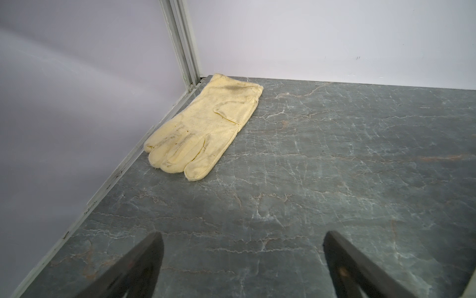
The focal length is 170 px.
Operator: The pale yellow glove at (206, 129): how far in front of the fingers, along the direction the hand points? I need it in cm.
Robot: 20.8 centimetres
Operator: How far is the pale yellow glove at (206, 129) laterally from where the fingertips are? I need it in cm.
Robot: 5.7 centimetres left
